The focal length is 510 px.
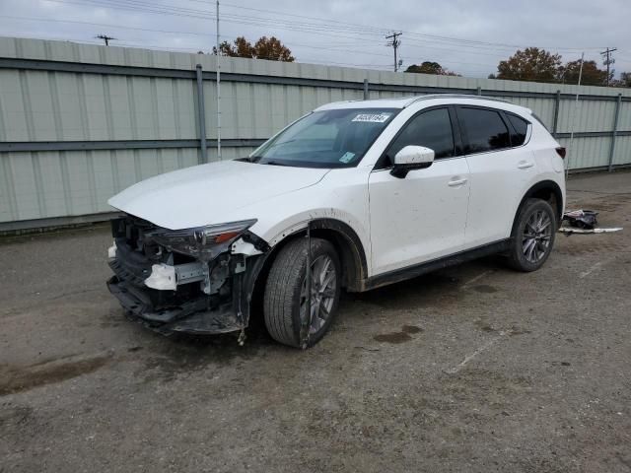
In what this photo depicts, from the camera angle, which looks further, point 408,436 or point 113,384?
point 113,384

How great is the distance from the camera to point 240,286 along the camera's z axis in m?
3.23

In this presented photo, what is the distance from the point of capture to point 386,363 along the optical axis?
3.54 m

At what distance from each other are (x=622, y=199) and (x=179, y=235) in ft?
35.1

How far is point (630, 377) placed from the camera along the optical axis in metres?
3.30

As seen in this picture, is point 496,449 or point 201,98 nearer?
point 496,449

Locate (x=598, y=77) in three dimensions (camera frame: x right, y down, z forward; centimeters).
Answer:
(3305, -1857, 5953)

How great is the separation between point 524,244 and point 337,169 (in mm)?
2745

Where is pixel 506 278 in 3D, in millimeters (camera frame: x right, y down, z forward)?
(2036, 447, 5449)

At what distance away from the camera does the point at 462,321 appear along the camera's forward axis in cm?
427

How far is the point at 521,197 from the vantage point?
17.1ft

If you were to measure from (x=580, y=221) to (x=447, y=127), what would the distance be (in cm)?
440

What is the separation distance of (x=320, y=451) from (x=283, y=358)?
1.05m

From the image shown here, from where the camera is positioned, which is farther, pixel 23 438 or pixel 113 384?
pixel 113 384

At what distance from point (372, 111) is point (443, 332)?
196 centimetres

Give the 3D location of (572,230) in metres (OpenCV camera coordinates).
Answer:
(3.88, -0.10, 7.70)

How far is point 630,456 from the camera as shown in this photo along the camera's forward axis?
8.34 ft

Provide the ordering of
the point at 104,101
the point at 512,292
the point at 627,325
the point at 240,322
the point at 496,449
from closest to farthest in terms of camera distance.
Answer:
the point at 496,449 < the point at 240,322 < the point at 627,325 < the point at 512,292 < the point at 104,101

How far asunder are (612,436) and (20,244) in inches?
281

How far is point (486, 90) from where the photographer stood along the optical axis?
13188 mm

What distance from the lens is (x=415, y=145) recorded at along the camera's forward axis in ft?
13.9

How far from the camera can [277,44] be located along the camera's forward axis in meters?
44.2

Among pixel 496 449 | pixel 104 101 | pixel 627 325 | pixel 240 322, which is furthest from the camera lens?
pixel 104 101
